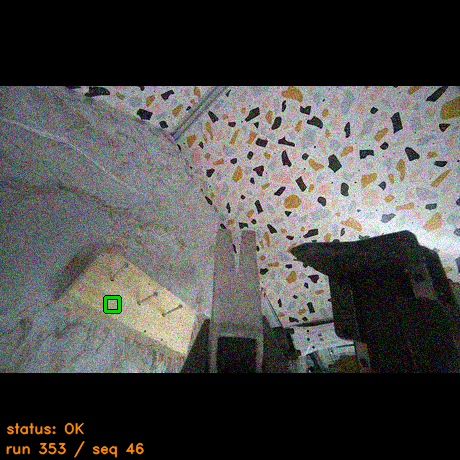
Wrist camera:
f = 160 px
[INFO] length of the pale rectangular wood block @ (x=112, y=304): 0.202 meters
